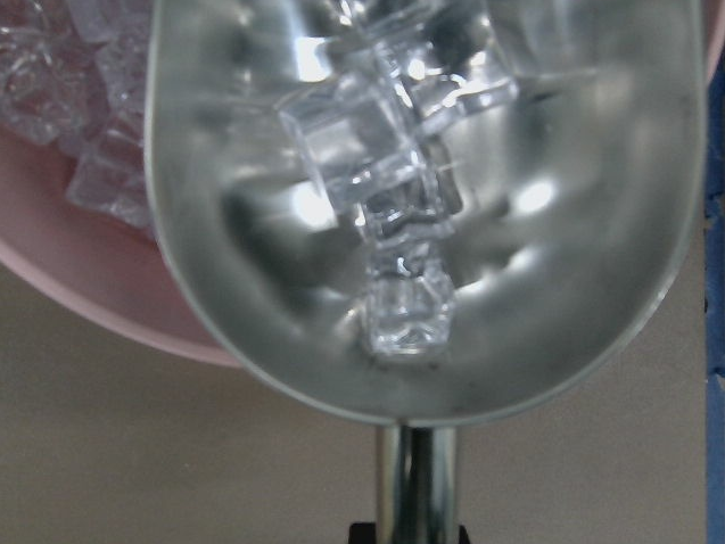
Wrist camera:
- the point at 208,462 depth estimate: 215mm
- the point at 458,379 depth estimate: 101mm
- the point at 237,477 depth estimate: 217mm
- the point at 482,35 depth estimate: 113mm
